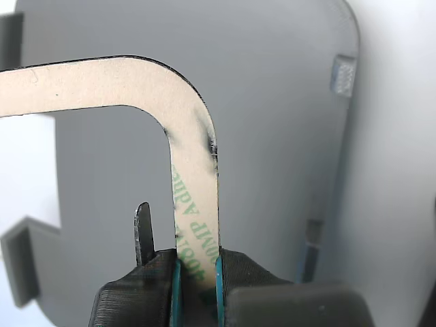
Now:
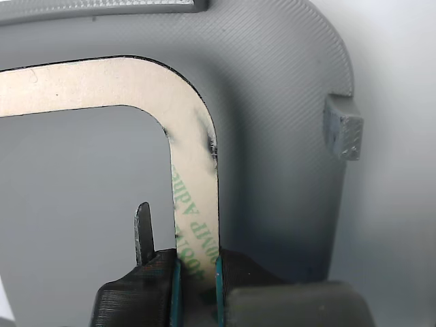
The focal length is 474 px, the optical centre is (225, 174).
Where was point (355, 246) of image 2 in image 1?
[361, 200]
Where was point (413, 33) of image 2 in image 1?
[422, 27]
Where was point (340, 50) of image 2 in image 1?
[351, 23]
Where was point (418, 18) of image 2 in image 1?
[427, 16]
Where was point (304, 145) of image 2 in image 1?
[319, 90]
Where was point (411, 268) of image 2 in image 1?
[407, 230]
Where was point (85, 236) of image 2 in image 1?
[140, 149]
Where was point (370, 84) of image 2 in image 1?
[384, 63]
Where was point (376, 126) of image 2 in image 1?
[386, 98]
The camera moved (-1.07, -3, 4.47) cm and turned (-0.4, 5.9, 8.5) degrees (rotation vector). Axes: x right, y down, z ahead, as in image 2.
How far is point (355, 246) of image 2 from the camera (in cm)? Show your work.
In image 1: (361, 200)
Lens distortion: too large to triangulate
Estimated depth ~ 20.5 cm
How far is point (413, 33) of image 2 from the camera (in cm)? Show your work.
In image 1: (422, 27)
Lens distortion: too large to triangulate
Estimated depth ~ 16.5 cm
